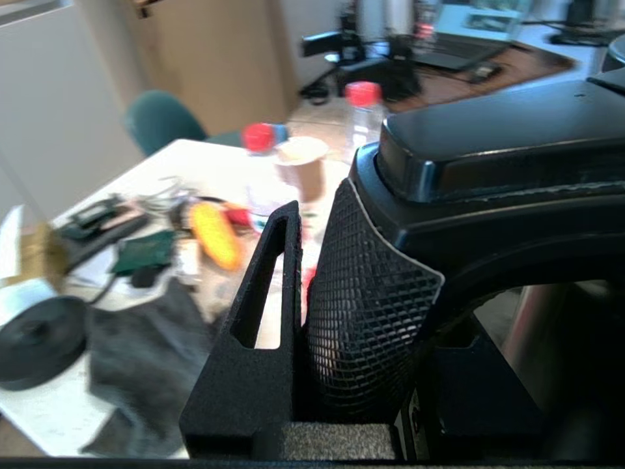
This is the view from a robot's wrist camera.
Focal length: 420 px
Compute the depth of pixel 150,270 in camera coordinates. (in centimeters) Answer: It's roughly 59.8cm from the lens.
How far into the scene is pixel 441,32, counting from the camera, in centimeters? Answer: It's roughly 148.0cm from the lens.
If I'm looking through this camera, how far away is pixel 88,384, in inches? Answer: Around 18.5in.
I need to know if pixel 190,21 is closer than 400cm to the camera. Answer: Yes
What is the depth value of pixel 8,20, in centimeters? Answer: 156.9cm, roughly.
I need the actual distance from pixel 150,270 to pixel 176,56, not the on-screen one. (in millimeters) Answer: 2132mm
